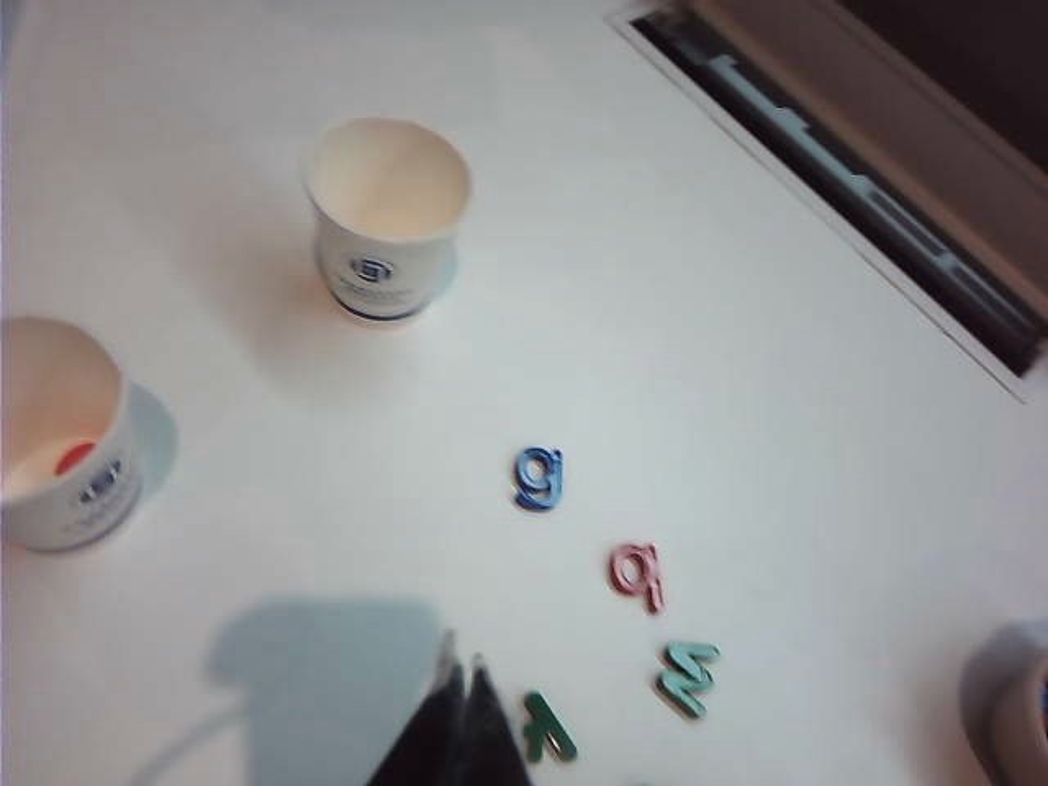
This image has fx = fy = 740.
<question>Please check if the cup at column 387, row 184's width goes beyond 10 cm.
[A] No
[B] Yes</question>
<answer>[A] No</answer>
